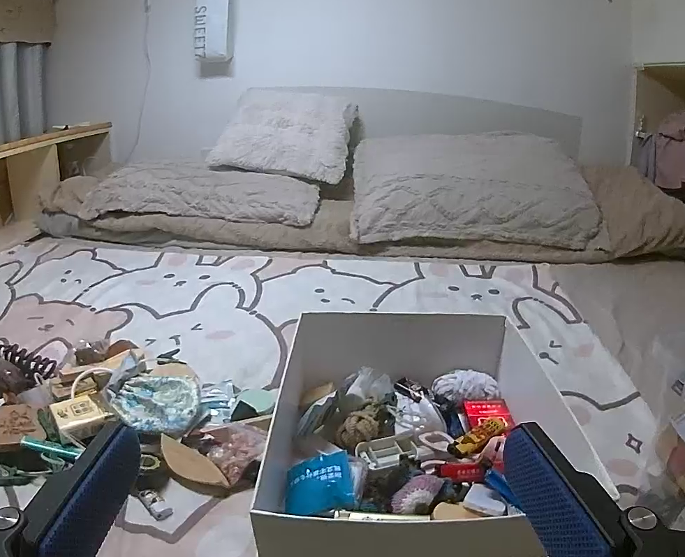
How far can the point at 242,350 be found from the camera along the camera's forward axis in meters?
0.639

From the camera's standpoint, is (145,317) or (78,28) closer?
(145,317)

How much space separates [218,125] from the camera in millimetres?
1396

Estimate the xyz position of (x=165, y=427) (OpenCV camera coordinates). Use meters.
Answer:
(-0.194, 0.162, 0.425)

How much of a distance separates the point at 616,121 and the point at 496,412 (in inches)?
54.17

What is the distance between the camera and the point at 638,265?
96.3 cm

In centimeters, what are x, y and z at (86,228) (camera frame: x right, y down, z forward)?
(-71.6, -15.0, 105.3)

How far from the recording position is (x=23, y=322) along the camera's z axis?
26.25 inches

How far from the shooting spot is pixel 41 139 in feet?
3.372

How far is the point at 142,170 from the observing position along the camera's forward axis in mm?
1112

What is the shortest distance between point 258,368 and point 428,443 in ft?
0.914

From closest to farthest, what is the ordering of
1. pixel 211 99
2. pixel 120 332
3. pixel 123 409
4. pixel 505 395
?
pixel 123 409 → pixel 505 395 → pixel 120 332 → pixel 211 99

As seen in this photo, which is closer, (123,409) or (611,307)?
(123,409)

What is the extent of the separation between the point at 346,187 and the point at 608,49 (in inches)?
43.71

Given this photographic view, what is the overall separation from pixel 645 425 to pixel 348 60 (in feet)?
4.247

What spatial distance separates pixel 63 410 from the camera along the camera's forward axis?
0.407m

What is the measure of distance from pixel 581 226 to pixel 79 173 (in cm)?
173.5

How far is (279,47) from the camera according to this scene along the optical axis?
1282 millimetres

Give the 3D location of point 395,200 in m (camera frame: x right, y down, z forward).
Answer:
(0.133, -0.195, 1.061)

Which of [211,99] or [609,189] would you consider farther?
[211,99]

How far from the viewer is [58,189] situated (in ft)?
3.610

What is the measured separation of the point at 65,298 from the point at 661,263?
58.86 inches

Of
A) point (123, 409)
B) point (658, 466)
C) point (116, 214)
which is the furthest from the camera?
point (116, 214)
